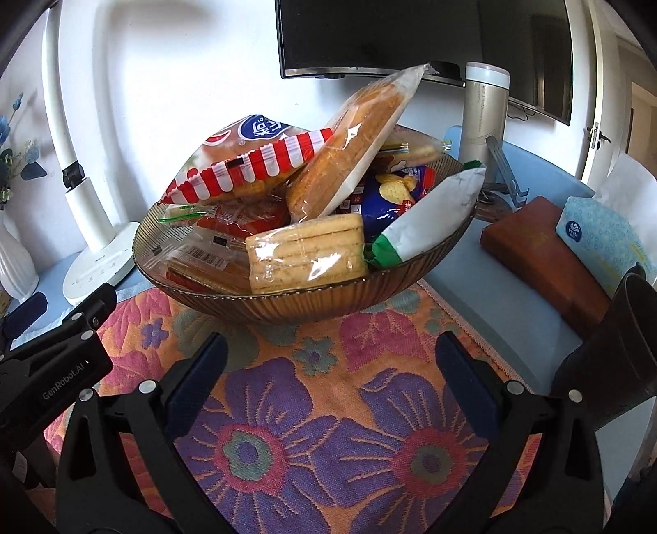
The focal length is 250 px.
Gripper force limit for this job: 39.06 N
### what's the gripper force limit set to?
39.06 N

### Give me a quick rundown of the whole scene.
A ribbed brown bowl full of packaged snacks and breads sits on a colorful floral cloth, with black gripper arms in the foreground. To the right are a brown case, a tissue box, a dark cup and a tall cylinder. A white lamp stands on the left, and a dark screen is on the wall behind.

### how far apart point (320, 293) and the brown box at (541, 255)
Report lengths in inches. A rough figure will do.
9

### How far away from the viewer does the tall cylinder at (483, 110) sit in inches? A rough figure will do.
11

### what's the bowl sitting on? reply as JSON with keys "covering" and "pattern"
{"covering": "woven cloth", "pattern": "flowers"}

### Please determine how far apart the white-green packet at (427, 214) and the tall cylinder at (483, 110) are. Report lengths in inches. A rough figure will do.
12

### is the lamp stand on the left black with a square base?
No, it's white with a round base.

